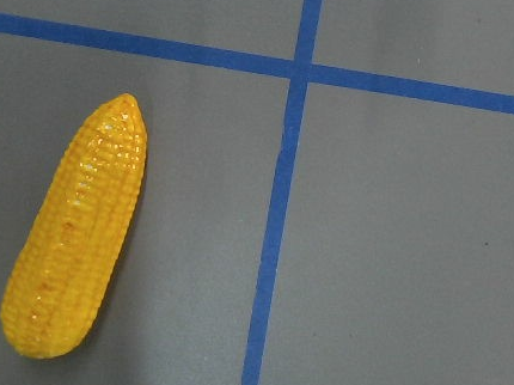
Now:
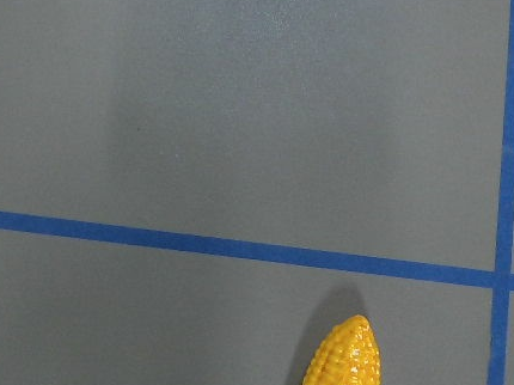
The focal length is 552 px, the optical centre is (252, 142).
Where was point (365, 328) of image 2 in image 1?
[128, 105]
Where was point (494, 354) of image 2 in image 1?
[285, 145]
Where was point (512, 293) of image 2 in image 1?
[310, 83]
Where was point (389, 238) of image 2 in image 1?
[179, 19]
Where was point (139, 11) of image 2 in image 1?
out of view
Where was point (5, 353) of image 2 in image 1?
out of view
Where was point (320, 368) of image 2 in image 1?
[74, 142]
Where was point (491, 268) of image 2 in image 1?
[291, 57]
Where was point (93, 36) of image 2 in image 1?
out of view
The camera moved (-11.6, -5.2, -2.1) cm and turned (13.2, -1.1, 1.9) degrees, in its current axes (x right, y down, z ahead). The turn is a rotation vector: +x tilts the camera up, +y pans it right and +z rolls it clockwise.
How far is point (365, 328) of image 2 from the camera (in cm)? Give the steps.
Same point in image 1: (128, 105)
Lens distortion: small
Corrected for the turn = (128, 105) rotated by (-13.2, 1.1, -1.9) degrees = (139, 237)
Shift in x = 139 - 365 = -226 px
Pixels from centre = 139 - 252 = -113 px
Depth = (focal length * move right - pixels from centre * move ahead) / shift = (552 * (-11.6) - (-113) * (-2.1)) / (-226) = (-6403.2 - 237.3) / (-226) = -6640.5 / (-226) = 29.4 cm
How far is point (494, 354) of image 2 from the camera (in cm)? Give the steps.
Same point in image 1: (285, 145)
Lens distortion: small
Corrected for the turn = (285, 145) rotated by (-13.2, 1.1, -1.9) degrees = (299, 273)
Shift in x = 299 - 494 = -195 px
Pixels from centre = 299 - 252 = 47 px
Depth = (focal length * move right - pixels from centre * move ahead) / shift = (552 * (-11.6) - 47 * (-2.1)) / (-195) = (-6403.2 - (-98.7)) / (-195) = -6304.5 / (-195) = 32.3 cm
